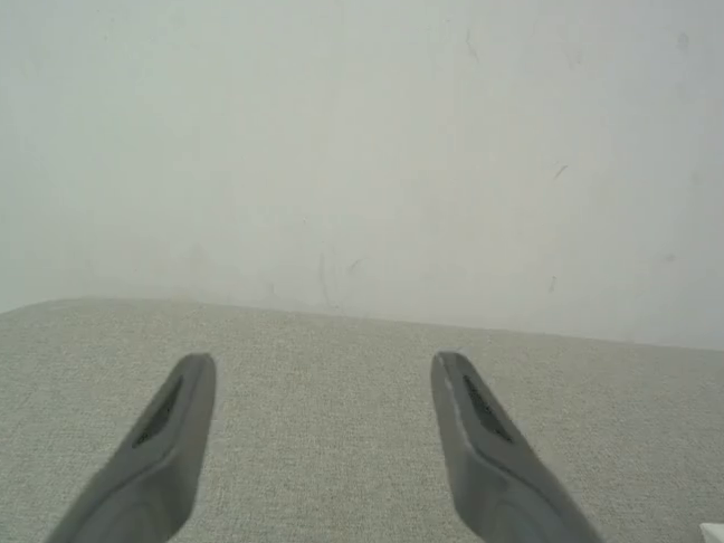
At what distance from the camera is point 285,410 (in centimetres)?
34.1

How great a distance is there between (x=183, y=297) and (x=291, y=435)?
37.3 centimetres

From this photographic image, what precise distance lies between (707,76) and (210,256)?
54.3 cm

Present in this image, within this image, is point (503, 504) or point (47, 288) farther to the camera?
point (47, 288)

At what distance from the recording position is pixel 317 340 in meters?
0.426

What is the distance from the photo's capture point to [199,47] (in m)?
0.523

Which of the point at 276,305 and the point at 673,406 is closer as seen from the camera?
the point at 673,406

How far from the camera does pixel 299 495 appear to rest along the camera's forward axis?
0.275m

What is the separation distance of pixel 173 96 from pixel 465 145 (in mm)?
296

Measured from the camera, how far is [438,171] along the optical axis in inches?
22.97

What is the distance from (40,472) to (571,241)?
54.5 centimetres

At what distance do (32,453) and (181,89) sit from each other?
0.375 meters

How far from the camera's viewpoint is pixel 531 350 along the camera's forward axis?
441mm

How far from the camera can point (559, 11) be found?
0.518 meters

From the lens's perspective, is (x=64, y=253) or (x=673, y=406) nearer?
(x=673, y=406)

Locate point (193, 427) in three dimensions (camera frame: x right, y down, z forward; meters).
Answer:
(-0.026, 0.024, 0.083)

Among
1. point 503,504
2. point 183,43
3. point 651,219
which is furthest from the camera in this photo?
point 651,219

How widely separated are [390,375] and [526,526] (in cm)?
32.1

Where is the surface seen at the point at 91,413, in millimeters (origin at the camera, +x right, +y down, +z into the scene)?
(-164, 86, 322)

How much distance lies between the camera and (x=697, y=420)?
36.7 centimetres

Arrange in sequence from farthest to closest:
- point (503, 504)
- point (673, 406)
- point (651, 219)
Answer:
point (651, 219), point (673, 406), point (503, 504)

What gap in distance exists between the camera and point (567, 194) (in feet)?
1.961

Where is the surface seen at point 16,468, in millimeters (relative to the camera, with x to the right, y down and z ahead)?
(-183, 104, 278)
